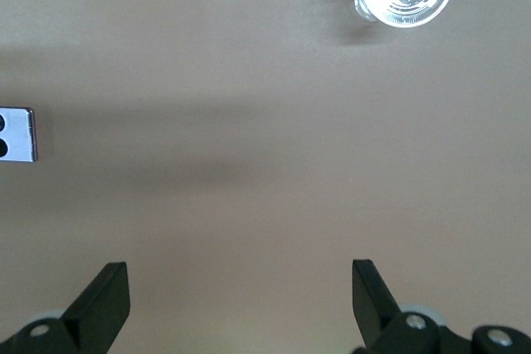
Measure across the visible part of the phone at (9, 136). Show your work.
Actual span ≈ 8.5 cm
Opposite edges: (9, 107), (9, 161)
Span in the image = 161 − 107 = 54 px
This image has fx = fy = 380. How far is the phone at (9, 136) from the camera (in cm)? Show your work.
Distance = focal length × actual span ÷ span in the image = 380 × 8.5 ÷ 54 = 59.8 cm
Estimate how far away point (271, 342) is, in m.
0.65
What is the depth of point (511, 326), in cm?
62.9
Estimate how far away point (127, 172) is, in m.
0.60
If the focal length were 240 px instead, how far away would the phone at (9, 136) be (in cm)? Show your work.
Distance = focal length × actual span ÷ span in the image = 240 × 8.5 ÷ 54 = 37.8 cm
